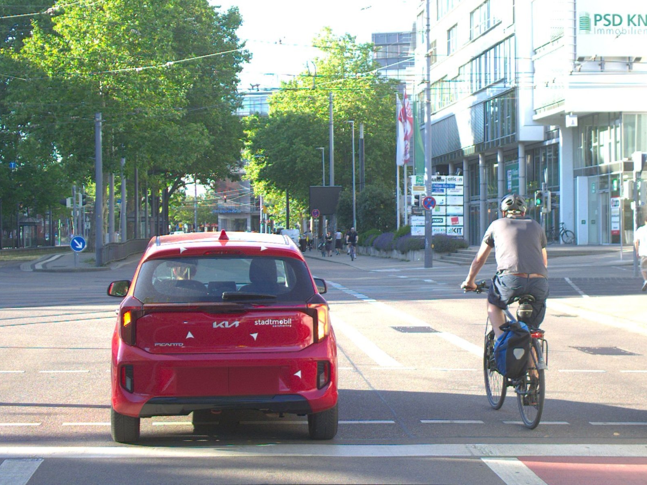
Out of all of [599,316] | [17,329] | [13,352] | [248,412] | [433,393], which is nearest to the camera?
[248,412]

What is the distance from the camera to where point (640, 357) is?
57.0 ft

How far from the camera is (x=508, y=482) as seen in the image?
8.43 metres

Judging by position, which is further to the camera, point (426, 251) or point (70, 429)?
point (426, 251)

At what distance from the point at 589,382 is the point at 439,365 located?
6.71 ft

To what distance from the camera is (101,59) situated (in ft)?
205

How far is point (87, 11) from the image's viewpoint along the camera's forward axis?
2483 inches

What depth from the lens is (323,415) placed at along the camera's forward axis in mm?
9237

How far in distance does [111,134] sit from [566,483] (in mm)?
54316

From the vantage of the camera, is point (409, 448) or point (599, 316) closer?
point (409, 448)

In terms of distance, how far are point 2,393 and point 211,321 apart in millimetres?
4302

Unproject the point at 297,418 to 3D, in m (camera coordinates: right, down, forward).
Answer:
(-0.17, 1.16, 9.21)

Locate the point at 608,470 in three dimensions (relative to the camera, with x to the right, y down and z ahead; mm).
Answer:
(1821, 1446, 8849)

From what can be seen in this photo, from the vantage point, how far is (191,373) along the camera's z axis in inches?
360

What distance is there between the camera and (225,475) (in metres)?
8.68

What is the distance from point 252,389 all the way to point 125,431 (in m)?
0.90

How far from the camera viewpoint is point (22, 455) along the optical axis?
30.8 feet

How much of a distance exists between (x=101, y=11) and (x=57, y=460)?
194 ft

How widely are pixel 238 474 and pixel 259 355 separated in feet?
2.83

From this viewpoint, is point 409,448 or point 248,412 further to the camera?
point 409,448

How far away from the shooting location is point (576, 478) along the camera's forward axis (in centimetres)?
872

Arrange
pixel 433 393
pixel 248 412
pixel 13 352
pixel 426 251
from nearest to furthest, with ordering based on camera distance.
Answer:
pixel 248 412
pixel 433 393
pixel 13 352
pixel 426 251

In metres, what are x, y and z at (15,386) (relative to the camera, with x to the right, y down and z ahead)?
(-2.98, 1.38, 13.46)
